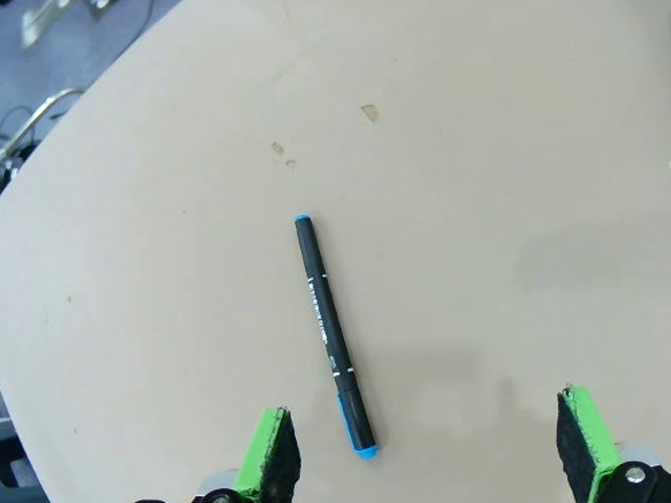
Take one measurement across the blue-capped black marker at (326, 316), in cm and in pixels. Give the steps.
Physical size ≈ 13.0 cm
Endpoints: (298, 217), (367, 457)
Apparent size = √((367 - 298)² + (457 - 217)²) = 250 px
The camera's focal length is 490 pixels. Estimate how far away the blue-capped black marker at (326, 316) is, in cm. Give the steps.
Depth = focal length × physical size / apparent size = 490 × 13.0 / 250 = 25.5 cm
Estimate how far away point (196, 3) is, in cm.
29.7
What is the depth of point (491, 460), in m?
0.233
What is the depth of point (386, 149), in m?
0.259
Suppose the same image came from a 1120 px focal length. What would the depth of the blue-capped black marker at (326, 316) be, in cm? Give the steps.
Depth = focal length × physical size / apparent size = 1120 × 13.0 / 250 = 58.2 cm
